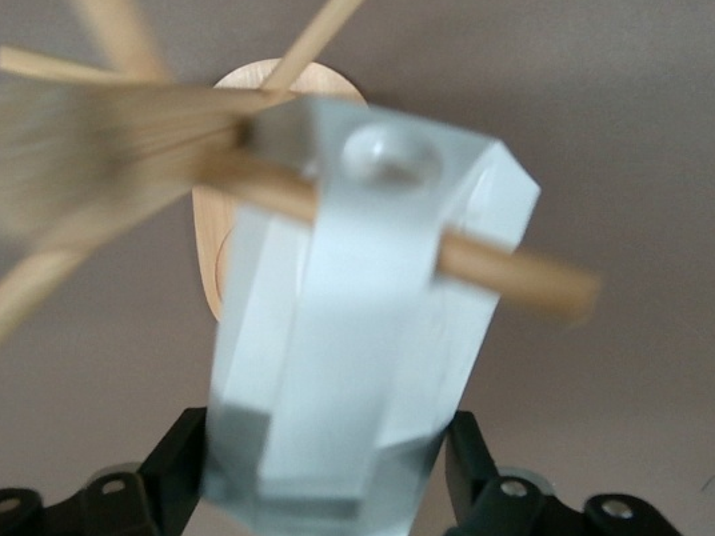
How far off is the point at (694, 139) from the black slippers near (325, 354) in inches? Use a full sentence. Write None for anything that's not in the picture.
None
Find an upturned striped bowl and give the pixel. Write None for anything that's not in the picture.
None
